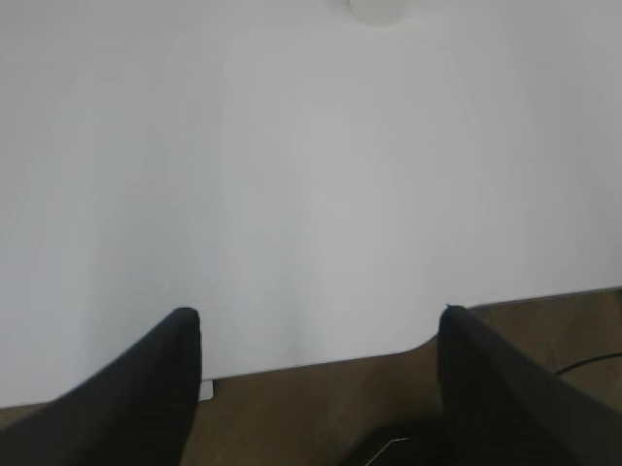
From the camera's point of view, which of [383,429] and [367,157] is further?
[383,429]

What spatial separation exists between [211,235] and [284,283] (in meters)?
0.066

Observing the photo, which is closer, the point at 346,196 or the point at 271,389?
the point at 346,196

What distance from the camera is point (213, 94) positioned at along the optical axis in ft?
1.309

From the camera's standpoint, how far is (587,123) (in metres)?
0.394

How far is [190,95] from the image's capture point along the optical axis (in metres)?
0.398

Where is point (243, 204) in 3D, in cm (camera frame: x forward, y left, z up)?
(36.6, 5.2, 1.0)

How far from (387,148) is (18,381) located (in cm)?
31.1

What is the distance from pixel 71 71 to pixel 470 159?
1.107ft

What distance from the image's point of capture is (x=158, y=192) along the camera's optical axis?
1.208 ft

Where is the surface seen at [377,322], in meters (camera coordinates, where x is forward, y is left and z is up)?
(0.338, -0.047, -0.075)

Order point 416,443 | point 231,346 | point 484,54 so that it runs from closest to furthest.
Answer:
point 231,346 → point 484,54 → point 416,443

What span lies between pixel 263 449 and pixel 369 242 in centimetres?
76.3

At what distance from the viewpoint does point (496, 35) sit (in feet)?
1.390

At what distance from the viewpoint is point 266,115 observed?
0.393 metres

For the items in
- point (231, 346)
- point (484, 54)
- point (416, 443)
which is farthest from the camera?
point (416, 443)

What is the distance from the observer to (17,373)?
323mm

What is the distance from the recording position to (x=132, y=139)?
1.258 ft

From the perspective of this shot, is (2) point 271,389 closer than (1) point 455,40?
No

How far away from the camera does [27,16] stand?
0.423 meters

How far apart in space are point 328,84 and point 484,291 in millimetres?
207

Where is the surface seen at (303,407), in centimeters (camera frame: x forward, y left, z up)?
(98.9, 1.5, -39.2)

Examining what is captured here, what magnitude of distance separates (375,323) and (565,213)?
0.558 ft
